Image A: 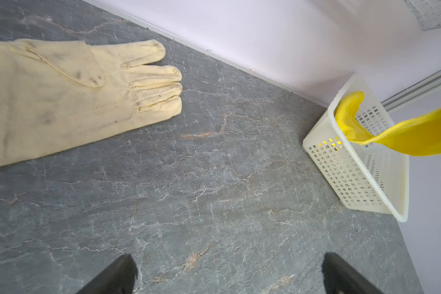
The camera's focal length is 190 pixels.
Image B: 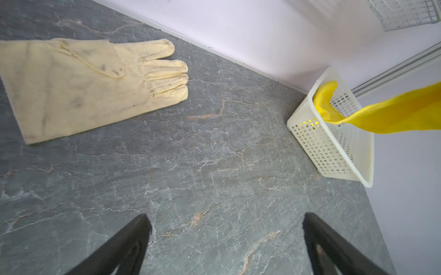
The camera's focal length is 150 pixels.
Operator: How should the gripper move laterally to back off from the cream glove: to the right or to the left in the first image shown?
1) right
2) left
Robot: 1)
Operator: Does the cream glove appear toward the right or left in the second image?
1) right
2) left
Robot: 2)
